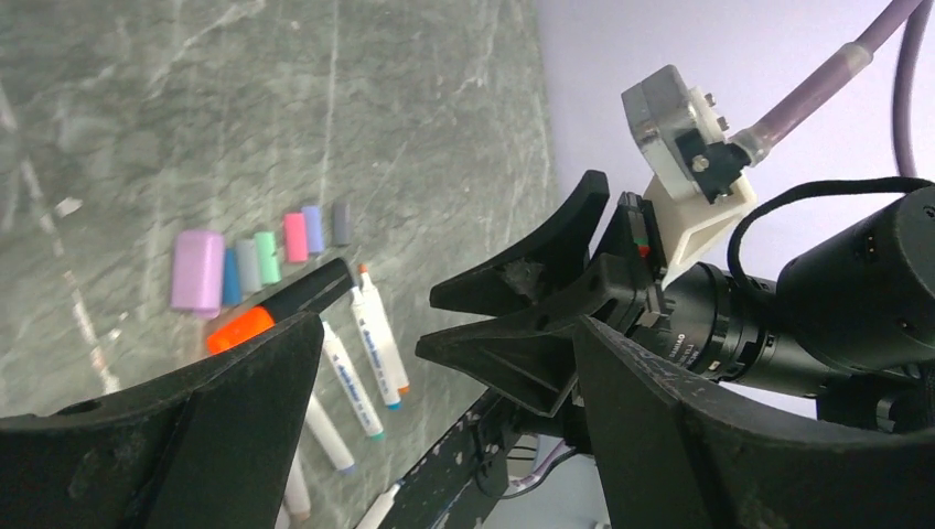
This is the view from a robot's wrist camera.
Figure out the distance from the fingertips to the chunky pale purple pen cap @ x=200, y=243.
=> about 15.7 cm
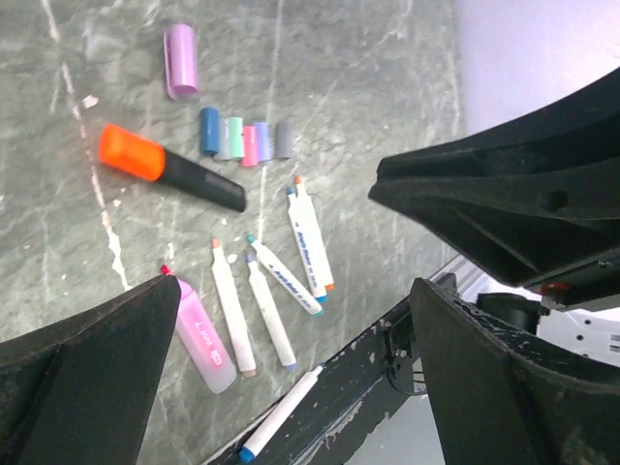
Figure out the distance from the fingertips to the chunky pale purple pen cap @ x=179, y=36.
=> about 20.1 cm
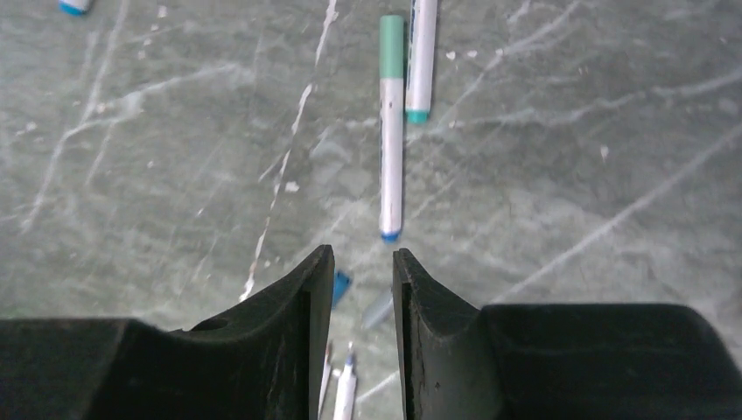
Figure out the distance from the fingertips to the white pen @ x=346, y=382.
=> about 16.5 cm
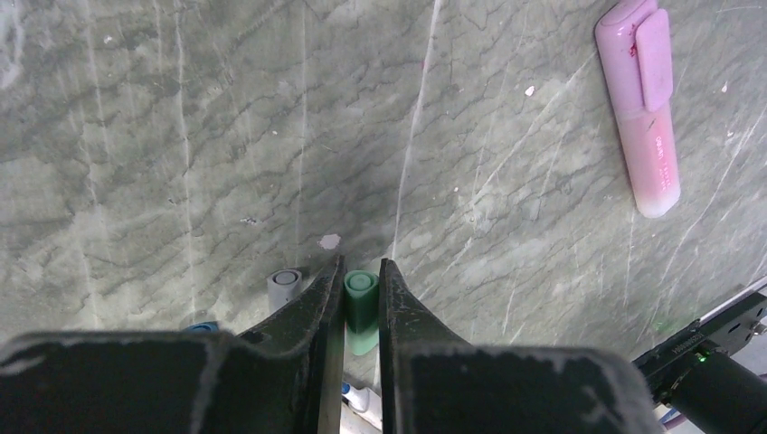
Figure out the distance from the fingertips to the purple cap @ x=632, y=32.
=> about 13.1 cm
